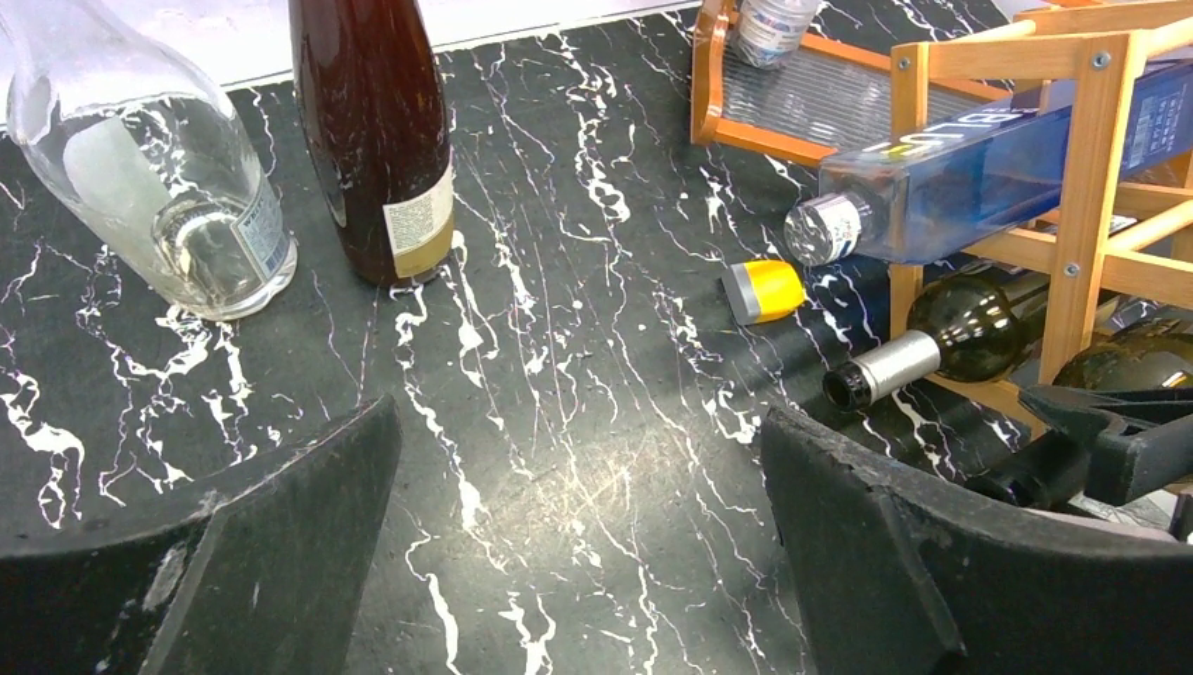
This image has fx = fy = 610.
the yellow cap at (764, 288) width = 0.055 m
depth reading for the yellow cap at (764, 288) = 0.441 m
the yellow cap at (764, 288)–the wine bottle at (366, 73) distance = 0.298 m
